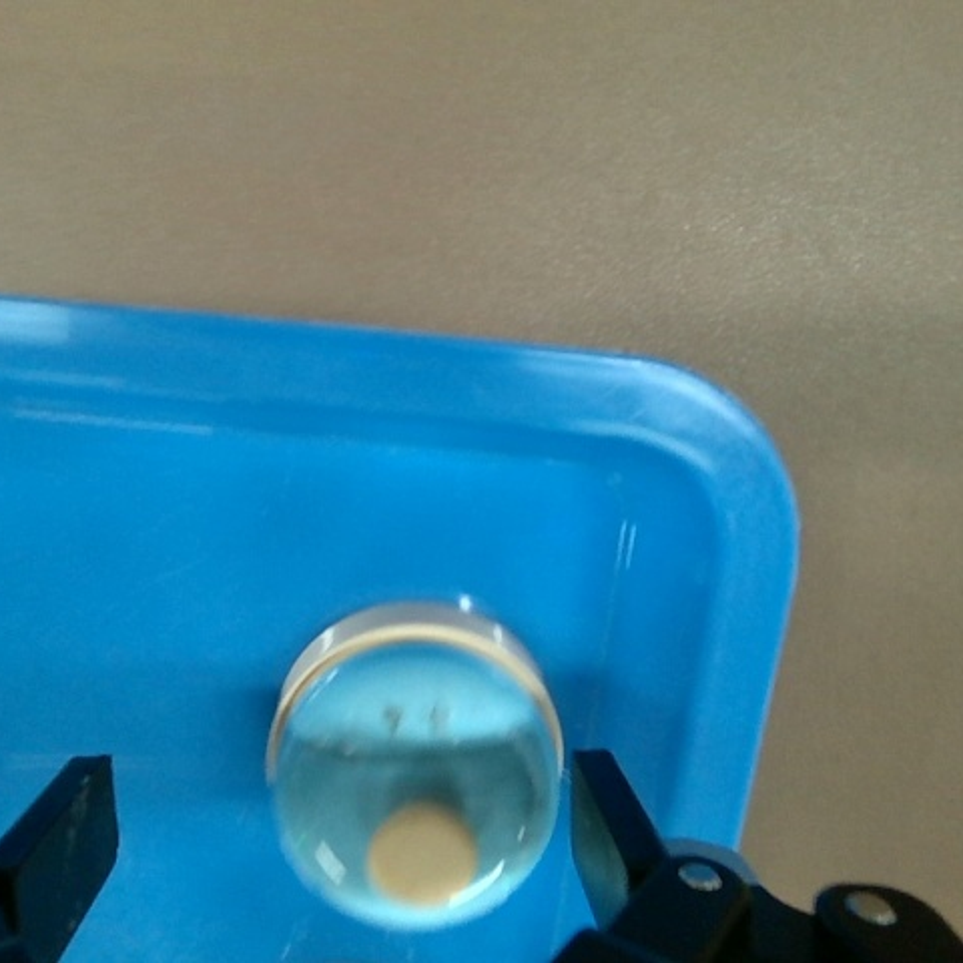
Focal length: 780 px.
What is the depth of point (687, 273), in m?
0.161
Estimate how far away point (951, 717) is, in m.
0.181
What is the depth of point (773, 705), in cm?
18.1
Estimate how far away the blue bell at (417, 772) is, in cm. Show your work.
Real span ~ 6.2 cm
Edge pixels: (382, 605), (450, 923)
Apparent span = sqrt((450 - 382)**2 + (923 - 605)**2) = 325 px
Depth = focal length * real span / apparent span = 780 * 6.2 / 325 = 14.9 cm
